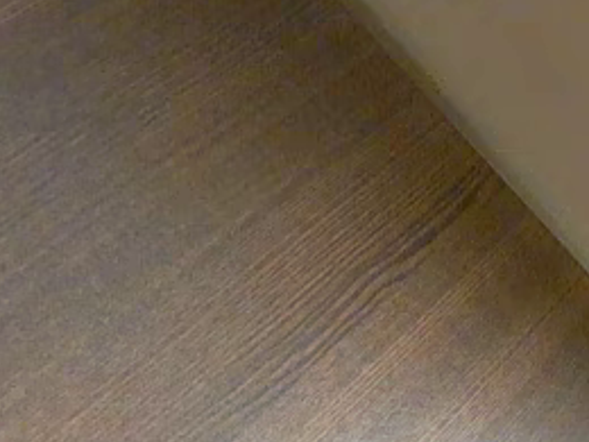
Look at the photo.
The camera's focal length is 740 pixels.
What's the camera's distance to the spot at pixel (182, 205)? It's about 45.8cm away.
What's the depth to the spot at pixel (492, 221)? The camera is 50.8cm from the spot at pixel (492, 221).
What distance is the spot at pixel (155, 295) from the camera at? Estimated at 43.3cm.
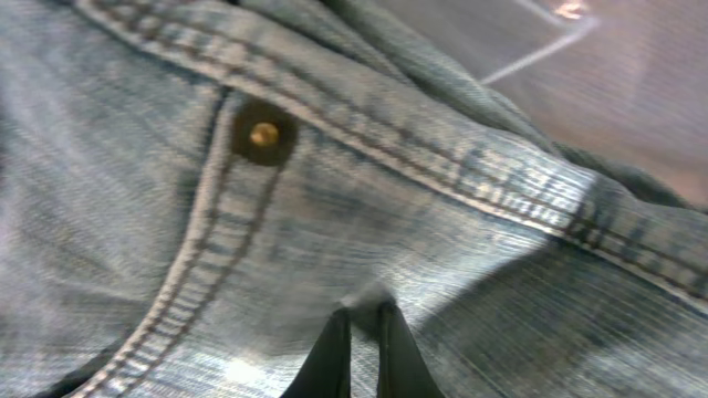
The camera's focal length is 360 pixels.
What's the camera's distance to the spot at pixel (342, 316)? It's about 8.8cm away.
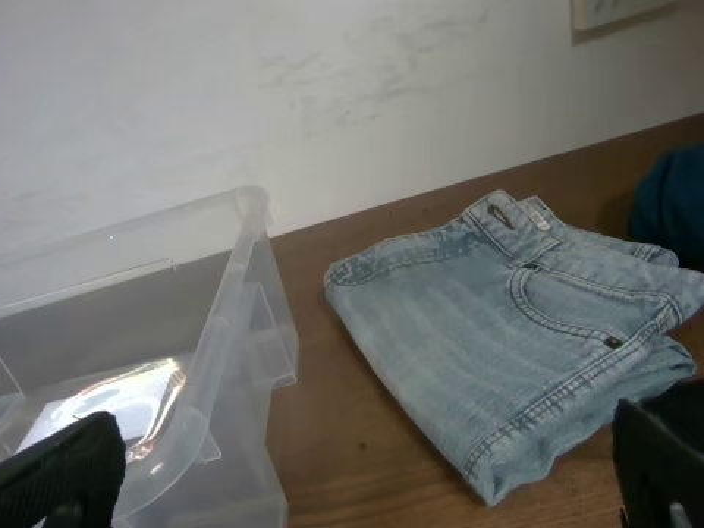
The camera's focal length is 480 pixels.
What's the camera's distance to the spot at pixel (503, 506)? It's about 24.8cm away.
